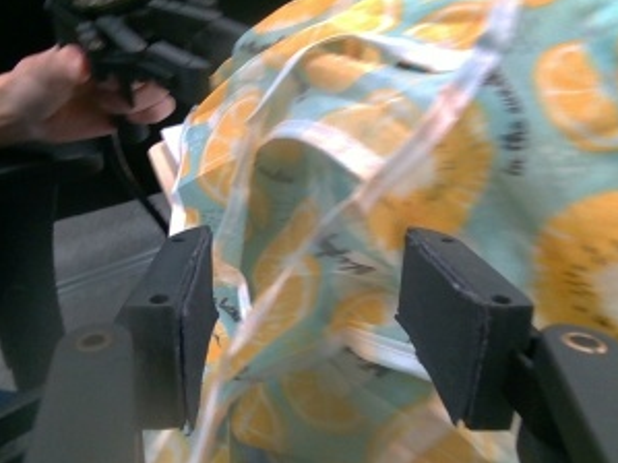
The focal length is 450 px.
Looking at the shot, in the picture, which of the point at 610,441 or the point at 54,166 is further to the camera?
the point at 54,166

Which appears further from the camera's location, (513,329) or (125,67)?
(125,67)

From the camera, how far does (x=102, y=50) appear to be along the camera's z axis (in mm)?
247

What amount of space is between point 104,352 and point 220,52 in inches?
9.34

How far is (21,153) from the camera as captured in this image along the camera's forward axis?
14.84 inches

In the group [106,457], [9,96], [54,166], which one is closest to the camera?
[106,457]

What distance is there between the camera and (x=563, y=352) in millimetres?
69

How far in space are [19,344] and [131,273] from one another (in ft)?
3.27

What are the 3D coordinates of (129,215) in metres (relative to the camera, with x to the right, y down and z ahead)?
(-0.711, -0.061, 1.717)

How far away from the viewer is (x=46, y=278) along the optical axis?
0.46 m

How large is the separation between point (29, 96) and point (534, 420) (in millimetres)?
343

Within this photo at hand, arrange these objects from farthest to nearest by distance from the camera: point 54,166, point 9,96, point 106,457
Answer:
point 54,166, point 9,96, point 106,457

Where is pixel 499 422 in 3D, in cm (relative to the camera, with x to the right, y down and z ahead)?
(3.3, 3.4, 8.2)

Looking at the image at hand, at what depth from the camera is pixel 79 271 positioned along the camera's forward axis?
1479 mm

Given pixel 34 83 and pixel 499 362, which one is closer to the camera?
pixel 499 362

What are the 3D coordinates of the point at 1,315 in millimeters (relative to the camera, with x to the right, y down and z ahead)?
(-333, 91, 456)

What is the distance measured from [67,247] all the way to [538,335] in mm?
1782

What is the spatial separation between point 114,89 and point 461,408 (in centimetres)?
28.2

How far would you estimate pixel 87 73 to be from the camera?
0.26m

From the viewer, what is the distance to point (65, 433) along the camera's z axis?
4.8cm

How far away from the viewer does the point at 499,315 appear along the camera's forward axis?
0.07 m

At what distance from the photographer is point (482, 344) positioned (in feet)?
0.25
